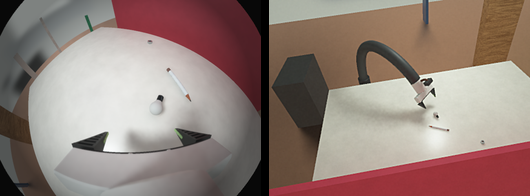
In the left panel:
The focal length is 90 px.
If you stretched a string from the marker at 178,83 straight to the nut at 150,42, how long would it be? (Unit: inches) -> 9.0 inches
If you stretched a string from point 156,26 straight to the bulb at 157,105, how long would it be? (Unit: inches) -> 23.8 inches
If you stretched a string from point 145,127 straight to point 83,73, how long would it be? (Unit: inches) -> 10.8 inches
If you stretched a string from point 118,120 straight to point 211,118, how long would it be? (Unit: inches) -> 9.4 inches
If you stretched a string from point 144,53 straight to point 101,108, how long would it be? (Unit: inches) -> 9.5 inches
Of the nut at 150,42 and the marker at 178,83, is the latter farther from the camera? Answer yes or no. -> No
